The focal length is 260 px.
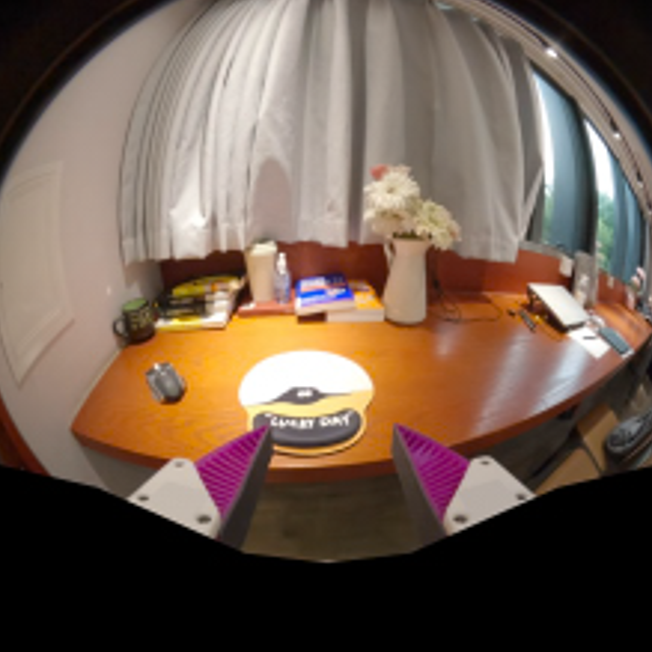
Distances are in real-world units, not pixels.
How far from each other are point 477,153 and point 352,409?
75.8cm

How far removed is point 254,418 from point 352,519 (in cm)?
87.4

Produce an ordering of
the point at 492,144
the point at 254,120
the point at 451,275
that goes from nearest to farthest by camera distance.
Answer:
the point at 254,120, the point at 492,144, the point at 451,275

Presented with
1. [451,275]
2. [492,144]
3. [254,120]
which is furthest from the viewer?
[451,275]

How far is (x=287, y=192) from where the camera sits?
2.020 ft

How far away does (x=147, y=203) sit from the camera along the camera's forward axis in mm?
508

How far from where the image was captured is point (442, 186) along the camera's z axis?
659mm

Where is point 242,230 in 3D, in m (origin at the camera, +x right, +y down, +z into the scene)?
(-0.201, -0.230, 0.577)

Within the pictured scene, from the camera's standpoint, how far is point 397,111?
0.503 metres

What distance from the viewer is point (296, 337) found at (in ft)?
1.969

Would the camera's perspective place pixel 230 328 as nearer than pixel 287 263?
Yes

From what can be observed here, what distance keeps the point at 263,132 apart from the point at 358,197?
0.307m

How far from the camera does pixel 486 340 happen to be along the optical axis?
586mm

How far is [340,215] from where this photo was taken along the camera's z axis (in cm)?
59.1

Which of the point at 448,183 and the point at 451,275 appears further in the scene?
the point at 451,275

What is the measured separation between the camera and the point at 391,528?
2.684ft

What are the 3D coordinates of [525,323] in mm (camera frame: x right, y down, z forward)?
(664, -11, 678)

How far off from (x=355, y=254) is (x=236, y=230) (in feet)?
1.280

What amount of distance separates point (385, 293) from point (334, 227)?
0.218 m

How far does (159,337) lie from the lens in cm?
59.3

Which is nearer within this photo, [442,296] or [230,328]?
[230,328]

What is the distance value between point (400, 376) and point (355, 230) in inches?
16.91

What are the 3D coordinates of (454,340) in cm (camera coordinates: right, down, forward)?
(31.6, 3.6, 59.0)
